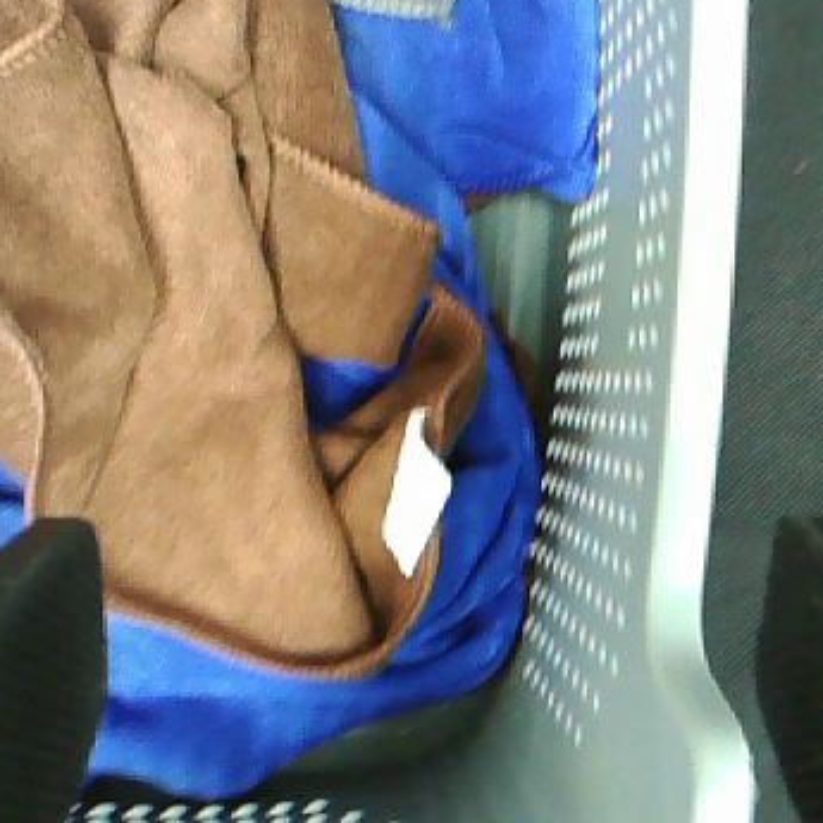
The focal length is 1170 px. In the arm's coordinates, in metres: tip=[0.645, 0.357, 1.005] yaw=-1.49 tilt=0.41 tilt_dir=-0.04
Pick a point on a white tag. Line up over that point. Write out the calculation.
White tag: pixel (421, 487)
Going straight down, the gripper lands at: (382, 445)
Gap right in the image ≈ 0.009 m
Gap up in the image ≈ -0.009 m
Image right, in the arm's axes = (cos(yaw), sin(yaw)) = (cos(-1.49), sin(-1.49)) = (0.081, -0.997)
Image up, in the arm's axes = (-sin(yaw), cos(yaw)) = (0.997, 0.081)
Move = gap right * image right + gap up * image up = 0.009 * (0.081, -0.997) + (-0.009) * (0.997, 0.081) = (-0.008, -0.010) m
Goal = tip + move = (0.645, 0.357) + (-0.008, -0.010) = (0.637, 0.347) m
Length of the move = sqrt((-0.008)^2 + (-0.010)^2) = 0.013 m
Lined up already (within 0.02 m)? 0.013 < 0.02, so yes
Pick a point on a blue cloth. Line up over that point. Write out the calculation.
Blue cloth: pixel (483, 94)
Going straight down, the gripper lands at: (382, 445)
Gap right in the image ≈ 0.029 m
Gap up in the image ≈ 0.101 m
Image right, in the arm's axes = (cos(yaw), sin(yaw)) = (cos(-1.49), sin(-1.49)) = (0.081, -0.997)
Image up, in the arm's axes = (-sin(yaw), cos(yaw)) = (0.997, 0.081)
Move = gap right * image right + gap up * image up = 0.029 * (0.081, -0.997) + 0.101 * (0.997, 0.081) = (0.103, -0.021) m
Goal = tip + move = (0.645, 0.357) + (0.103, -0.021) = (0.748, 0.336) m
Length of the move = sqrt(0.103^2 + (-0.021)^2) = 0.105 m
Lined up already (within 0.02 m)? 0.105 >= 0.02, so no
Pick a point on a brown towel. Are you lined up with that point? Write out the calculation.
Brown towel: pixel (39, 130)
Going straight down, the gripper lands at: (382, 445)
Gap right in the image ≈ -0.077 m
Gap up in the image ≈ 0.071 m
Image right, in the arm's axes = (cos(yaw), sin(yaw)) = (cos(-1.49), sin(-1.49)) = (0.081, -0.997)
Image up, in the arm's axes = (-sin(yaw), cos(yaw)) = (0.997, 0.081)
Move = gap right * image right + gap up * image up = -0.077 * (0.081, -0.997) + 0.071 * (0.997, 0.081) = (0.065, 0.083) m
Goal = tip + move = (0.645, 0.357) + (0.065, 0.083) = (0.710, 0.440) m
Length of the move = sqrt(0.065^2 + 0.083^2) = 0.105 m
Lined up (within 0.02 m)? 0.105 >= 0.02, so no
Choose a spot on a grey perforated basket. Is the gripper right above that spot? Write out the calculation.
Grey perforated basket: pixel (595, 800)
Going straight down, the gripper lands at: (382, 445)
Gap right in the image ≈ 0.046 m
Gap up in the image ≈ -0.072 m
Image right, in the arm's axes = (cos(yaw), sin(yaw)) = (cos(-1.49), sin(-1.49)) = (0.081, -0.997)
Image up, in the arm's axes = (-sin(yaw), cos(yaw)) = (0.997, 0.081)
Move = gap right * image right + gap up * image up = 0.046 * (0.081, -0.997) + (-0.072) * (0.997, 0.081) = (-0.068, -0.052) m
Goal = tip + move = (0.645, 0.357) + (-0.068, -0.052) = (0.577, 0.305) m
Length of the move = sqrt((-0.068)^2 + (-0.052)^2) = 0.086 m
Lined up (within 0.02 m)? 0.086 >= 0.02, so no
